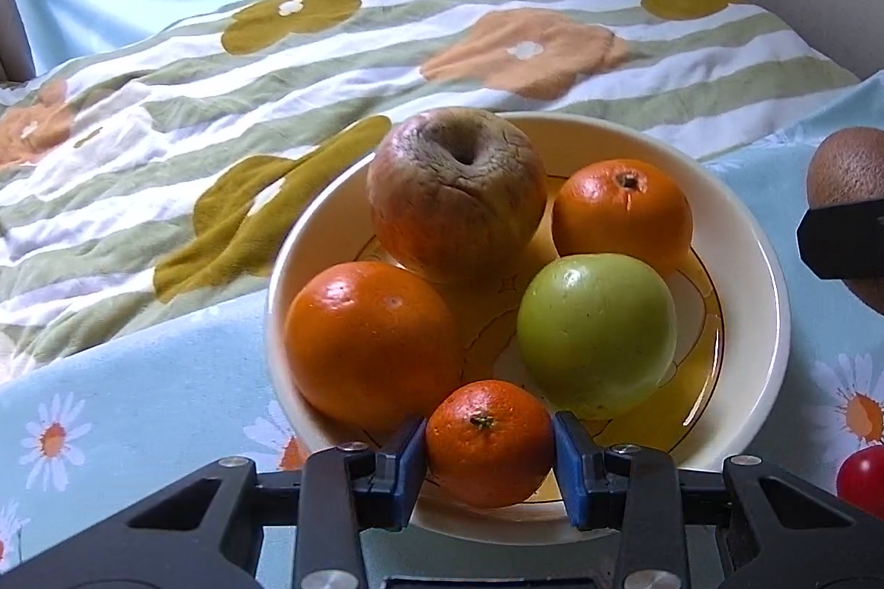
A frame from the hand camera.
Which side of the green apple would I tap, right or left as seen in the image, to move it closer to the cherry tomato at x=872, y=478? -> left
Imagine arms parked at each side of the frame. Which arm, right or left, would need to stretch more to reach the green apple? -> left
